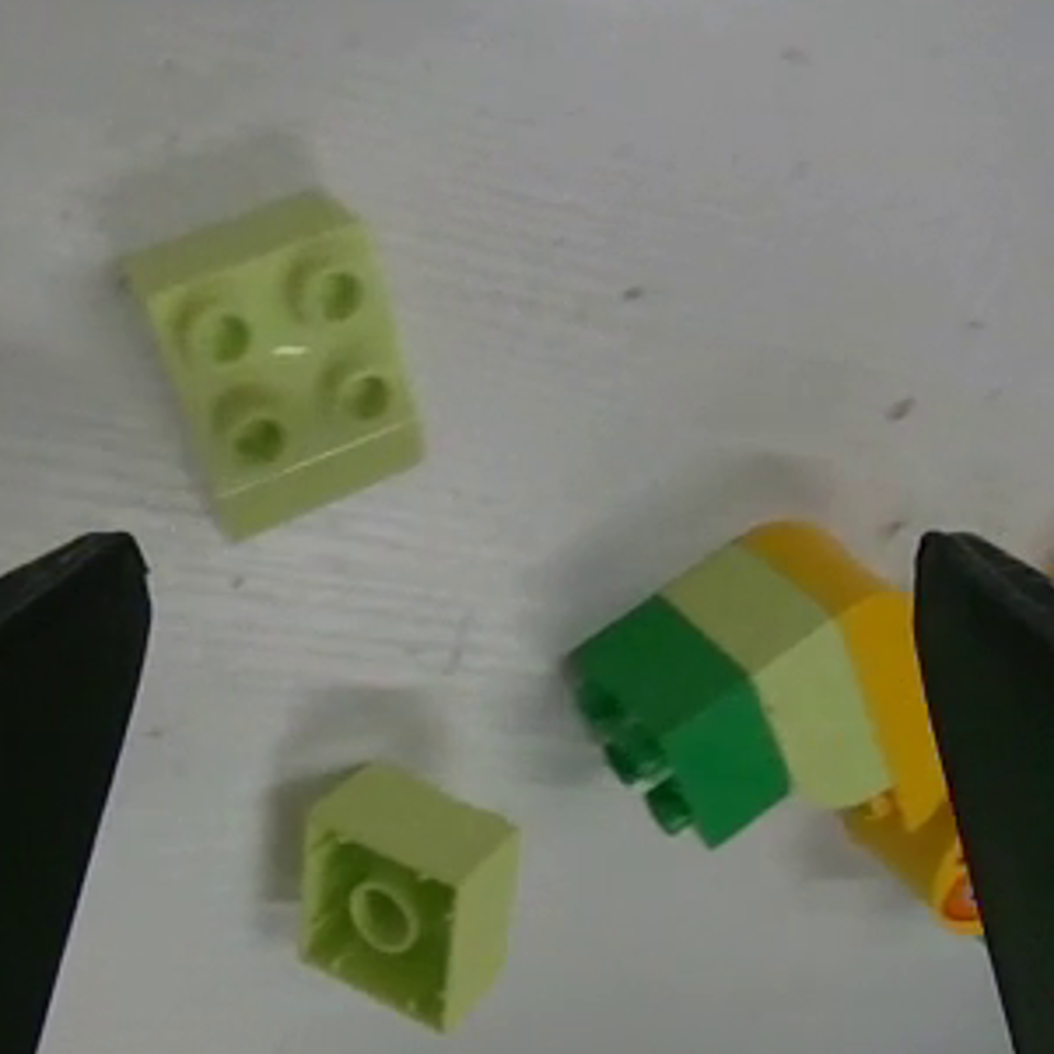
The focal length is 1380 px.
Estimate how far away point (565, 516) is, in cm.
24.6
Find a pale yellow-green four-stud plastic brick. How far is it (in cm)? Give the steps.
Location: (274, 358)
Edge pixels: (229, 218), (339, 495)
Apparent size = √((339 − 229)² + (495 − 218)²) = 298 px
Physical size ≈ 4.3 cm
Depth = focal length × physical size ÷ apparent size = 1380 × 4.3 ÷ 298 = 19.9 cm
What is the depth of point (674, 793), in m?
0.246
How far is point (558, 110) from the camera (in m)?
0.217
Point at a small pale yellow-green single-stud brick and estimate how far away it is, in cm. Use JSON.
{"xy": [407, 891], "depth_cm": 22.7}
